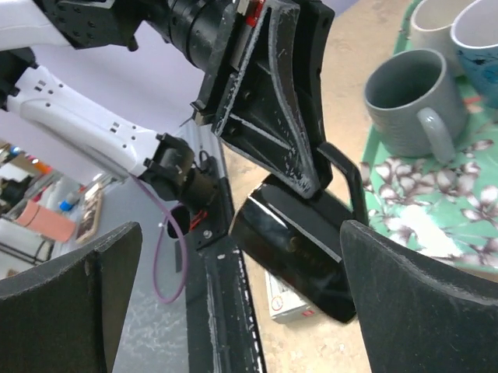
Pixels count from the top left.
Would nudging the camera leftward bring the glazed beige ceramic mug located at (426, 33) closer to the middle of the view?
no
Suppose the glazed beige ceramic mug located at (426, 33) gets nudged to the right in the picture; would it end up more centred?
no
If the photo were mistakenly rotated 180 degrees and then flipped left-to-right, which side of centre would the green flowered tray located at (475, 211) be on, left or right?
right
